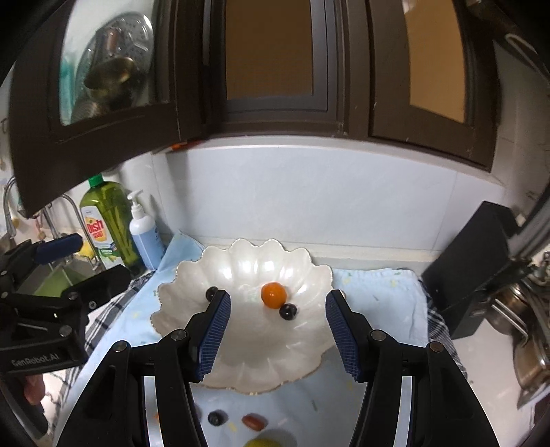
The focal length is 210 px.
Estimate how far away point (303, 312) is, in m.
0.328
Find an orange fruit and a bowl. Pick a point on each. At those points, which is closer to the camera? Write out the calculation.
Orange fruit: at (274, 294), depth: about 32.9 cm
Bowl: at (266, 351), depth: about 27.8 cm
Comparison: 27.8 < 32.9
Closer: bowl
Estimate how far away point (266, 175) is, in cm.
34.9
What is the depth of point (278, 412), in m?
0.201
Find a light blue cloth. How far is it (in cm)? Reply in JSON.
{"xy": [316, 410], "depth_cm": 20.1}
